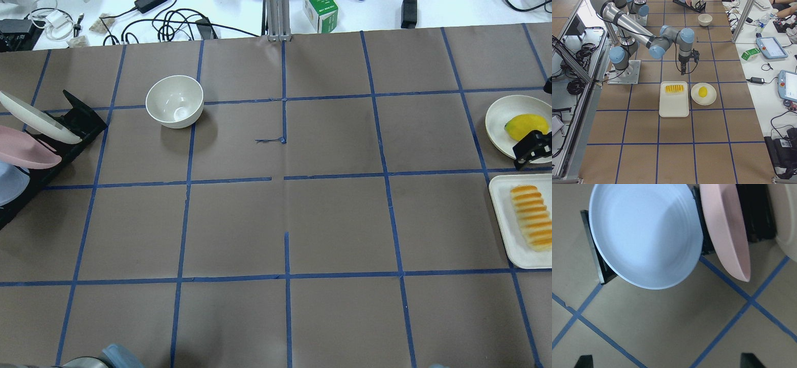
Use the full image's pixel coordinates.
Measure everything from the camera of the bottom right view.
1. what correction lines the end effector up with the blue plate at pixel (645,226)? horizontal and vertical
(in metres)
Approximately 0.016 metres left and 0.107 metres up.
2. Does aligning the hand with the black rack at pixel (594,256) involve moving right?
No
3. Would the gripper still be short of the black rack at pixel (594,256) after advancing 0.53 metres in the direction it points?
No
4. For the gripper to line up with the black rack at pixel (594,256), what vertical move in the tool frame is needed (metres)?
About 0.058 metres up.
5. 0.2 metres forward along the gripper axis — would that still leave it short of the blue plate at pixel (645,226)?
Yes
